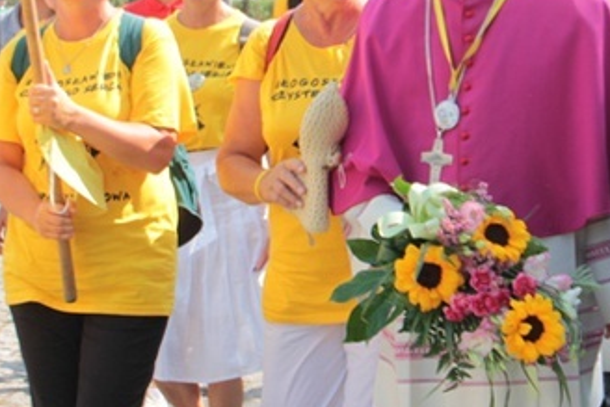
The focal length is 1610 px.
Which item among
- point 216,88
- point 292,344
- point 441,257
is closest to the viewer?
point 441,257

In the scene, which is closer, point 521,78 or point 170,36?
point 521,78

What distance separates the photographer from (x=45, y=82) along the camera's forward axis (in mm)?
4696

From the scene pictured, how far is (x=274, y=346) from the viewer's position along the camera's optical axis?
5.01 metres

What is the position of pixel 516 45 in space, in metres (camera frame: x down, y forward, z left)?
(-0.40, 4.08, -0.54)

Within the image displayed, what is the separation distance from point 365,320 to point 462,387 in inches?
14.0

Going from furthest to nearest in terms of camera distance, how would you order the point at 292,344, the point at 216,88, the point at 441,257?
the point at 216,88, the point at 292,344, the point at 441,257

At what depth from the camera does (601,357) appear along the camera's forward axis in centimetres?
428

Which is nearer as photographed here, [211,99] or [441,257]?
[441,257]

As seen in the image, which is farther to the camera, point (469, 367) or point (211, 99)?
point (211, 99)

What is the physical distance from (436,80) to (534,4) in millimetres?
325

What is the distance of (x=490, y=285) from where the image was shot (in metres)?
3.65

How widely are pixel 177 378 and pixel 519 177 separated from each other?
2.73m

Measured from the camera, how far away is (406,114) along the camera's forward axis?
4.26 meters

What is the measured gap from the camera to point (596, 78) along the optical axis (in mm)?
4057

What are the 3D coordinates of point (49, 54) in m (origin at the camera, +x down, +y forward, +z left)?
(-0.47, 5.13, 0.81)

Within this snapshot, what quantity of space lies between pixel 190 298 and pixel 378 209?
258 centimetres

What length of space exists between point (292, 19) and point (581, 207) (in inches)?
58.4

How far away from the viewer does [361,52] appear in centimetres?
438

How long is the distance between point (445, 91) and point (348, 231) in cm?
51

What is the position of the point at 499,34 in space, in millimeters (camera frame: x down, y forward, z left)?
(-435, 4109, -500)

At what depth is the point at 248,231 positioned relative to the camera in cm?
681

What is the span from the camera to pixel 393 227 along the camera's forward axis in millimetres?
3741
